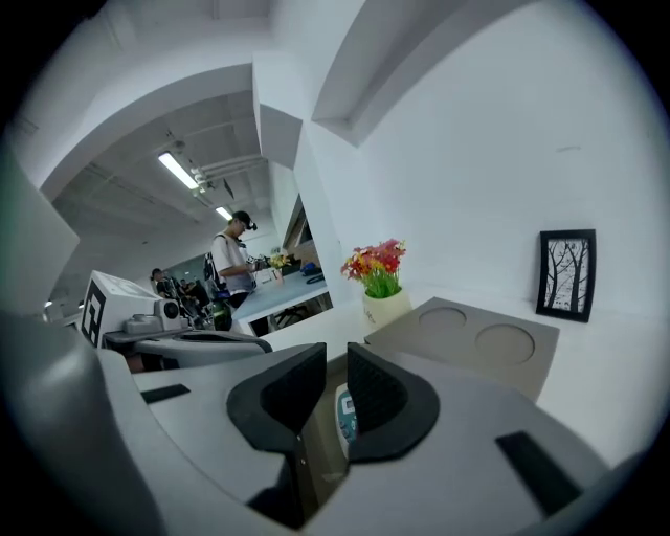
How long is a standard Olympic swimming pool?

50 metres

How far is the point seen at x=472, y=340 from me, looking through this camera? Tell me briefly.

Approximately 16.2 cm.

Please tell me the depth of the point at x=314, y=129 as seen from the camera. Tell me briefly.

Approximately 49.6 cm.

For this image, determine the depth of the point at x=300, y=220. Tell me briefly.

Roughly 216.1 cm.

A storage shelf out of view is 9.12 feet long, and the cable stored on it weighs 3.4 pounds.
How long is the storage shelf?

The storage shelf is 9.12 feet long.

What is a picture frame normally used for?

Displaying a picture

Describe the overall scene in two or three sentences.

A fisheye view from a gripper shows two black fingers over a white work surface with various items on it, set against white walls. In the background, a person in a cap stands at a table in a bright room with ceiling lights. More people and equipment can be seen further back.

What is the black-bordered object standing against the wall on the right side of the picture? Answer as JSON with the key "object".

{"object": "framed picture of bare trees"}

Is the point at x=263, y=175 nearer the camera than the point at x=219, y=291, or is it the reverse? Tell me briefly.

The point at x=219, y=291.

